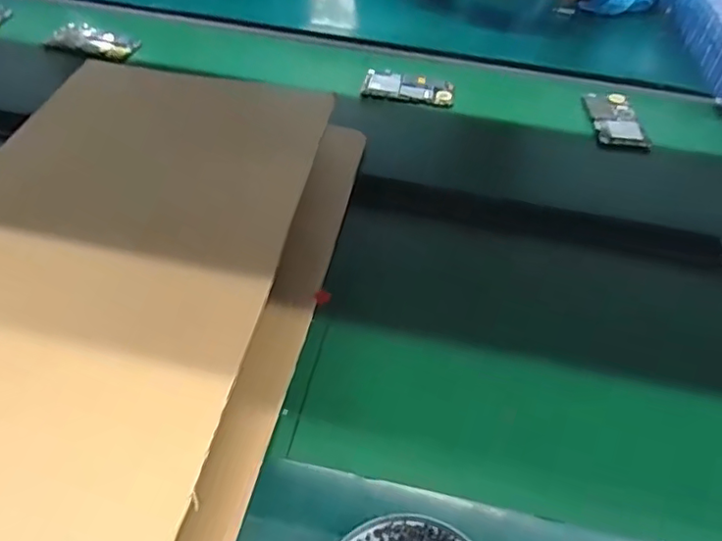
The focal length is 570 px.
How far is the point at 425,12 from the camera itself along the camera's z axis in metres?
1.11

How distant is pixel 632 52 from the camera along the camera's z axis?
1000 mm

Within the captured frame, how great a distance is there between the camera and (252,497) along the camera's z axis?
15.15 inches

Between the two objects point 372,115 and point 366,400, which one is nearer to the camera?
point 366,400

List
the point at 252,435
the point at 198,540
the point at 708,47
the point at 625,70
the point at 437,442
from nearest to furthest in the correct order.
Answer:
the point at 198,540
the point at 252,435
the point at 437,442
the point at 708,47
the point at 625,70

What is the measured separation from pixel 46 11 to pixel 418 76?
0.55 meters

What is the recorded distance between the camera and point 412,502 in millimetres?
385

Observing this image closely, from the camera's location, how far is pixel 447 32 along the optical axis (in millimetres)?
1119

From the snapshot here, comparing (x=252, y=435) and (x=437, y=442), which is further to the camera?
(x=437, y=442)

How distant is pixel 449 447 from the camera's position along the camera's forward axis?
45.2 centimetres

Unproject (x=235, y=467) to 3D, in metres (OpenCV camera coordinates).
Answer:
(-0.087, 0.138, 0.395)

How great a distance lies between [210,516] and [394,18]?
1.02 metres

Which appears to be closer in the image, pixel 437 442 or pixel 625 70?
pixel 437 442

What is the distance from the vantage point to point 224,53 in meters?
0.84

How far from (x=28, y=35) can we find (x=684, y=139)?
36.38 inches

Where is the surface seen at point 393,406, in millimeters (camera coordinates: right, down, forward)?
(27, 112, 467)

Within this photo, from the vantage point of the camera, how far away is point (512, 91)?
779 millimetres

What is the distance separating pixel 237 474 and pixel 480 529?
0.550 feet

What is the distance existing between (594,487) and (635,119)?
1.733 ft

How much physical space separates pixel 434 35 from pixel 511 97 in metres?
0.43

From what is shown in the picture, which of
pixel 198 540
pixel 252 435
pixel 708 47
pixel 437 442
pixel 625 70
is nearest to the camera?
pixel 198 540

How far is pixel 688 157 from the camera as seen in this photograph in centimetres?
68.7

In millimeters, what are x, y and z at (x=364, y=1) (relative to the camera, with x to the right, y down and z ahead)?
(7, -532, 1119)
